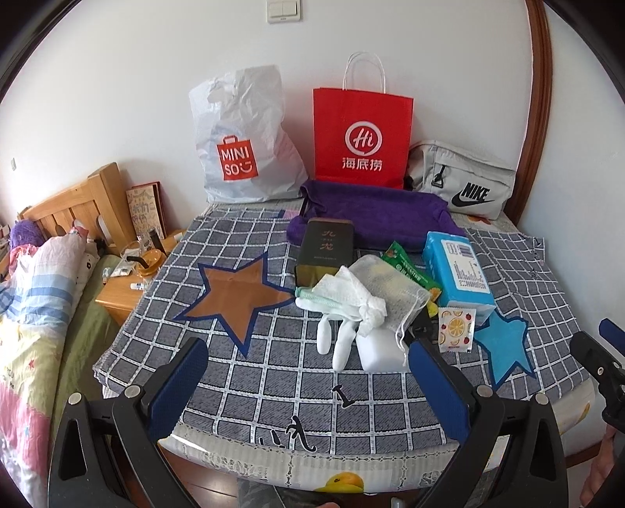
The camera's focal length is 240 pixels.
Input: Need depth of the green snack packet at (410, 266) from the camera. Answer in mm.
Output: 348 millimetres or so.
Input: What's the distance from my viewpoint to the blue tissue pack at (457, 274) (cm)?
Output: Somewhere near 30.6 centimetres.
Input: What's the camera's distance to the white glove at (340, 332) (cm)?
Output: That's 28.0 centimetres.
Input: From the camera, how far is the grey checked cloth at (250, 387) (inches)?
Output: The depth is 10.0 inches.
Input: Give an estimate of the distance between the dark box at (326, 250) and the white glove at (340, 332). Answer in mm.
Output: They're about 117 millimetres apart.
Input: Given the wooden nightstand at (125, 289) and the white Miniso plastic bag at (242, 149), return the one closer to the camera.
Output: It's the white Miniso plastic bag.
